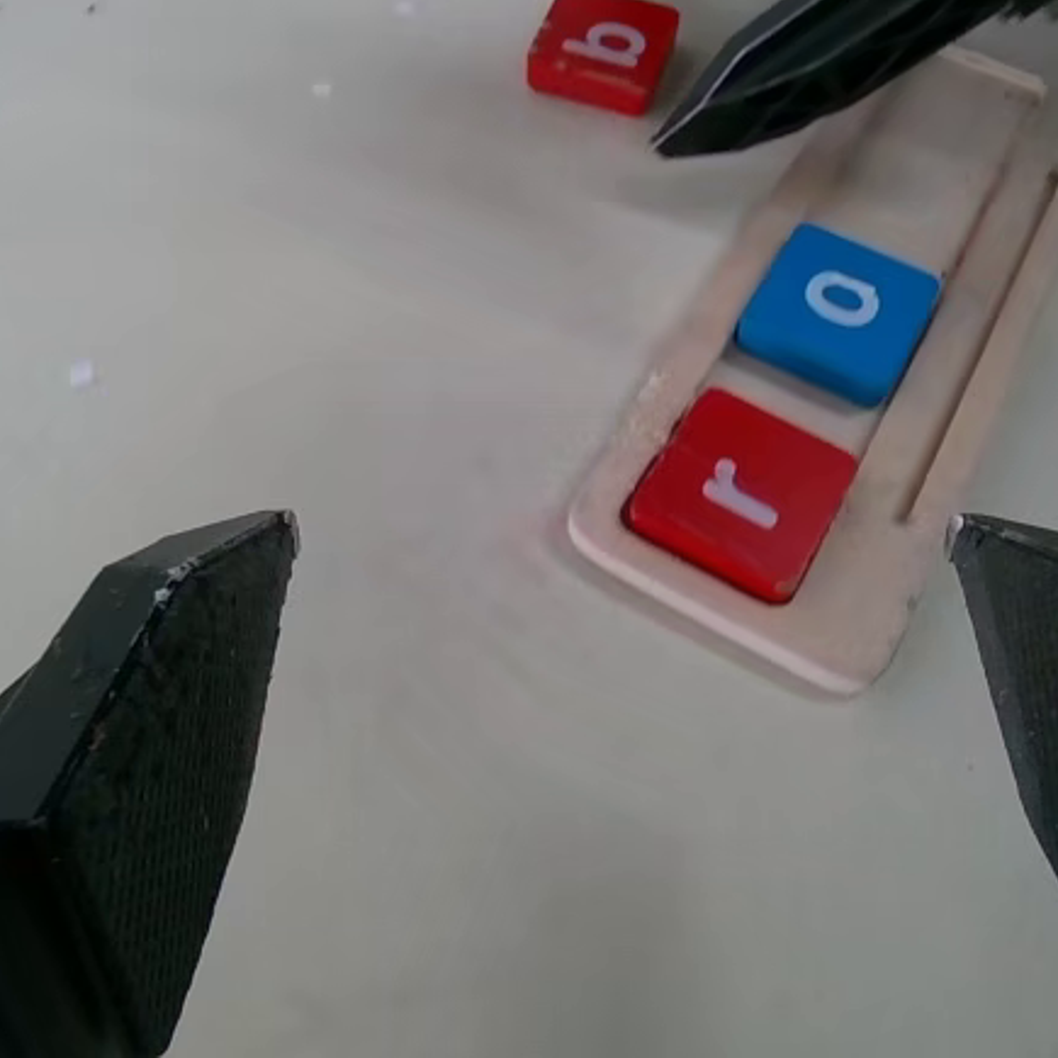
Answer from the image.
Query: Judging by the image, how wide do you think the blue block at (837, 314) is, in inches? Tell me briefly.
Result: About 1.2 inches.
Query: Say the depth of the blue block at (837, 314). I need it in inches. Tell me briefly.
Result: That's 7.4 inches.
